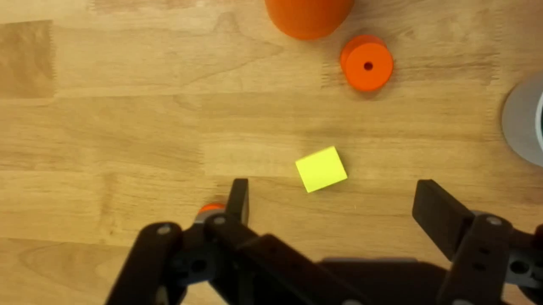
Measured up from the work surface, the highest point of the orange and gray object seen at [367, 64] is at 2.1 cm.
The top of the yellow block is 2.9 cm above the work surface.
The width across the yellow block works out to 3.3 cm.
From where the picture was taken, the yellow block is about 24.5 cm away.
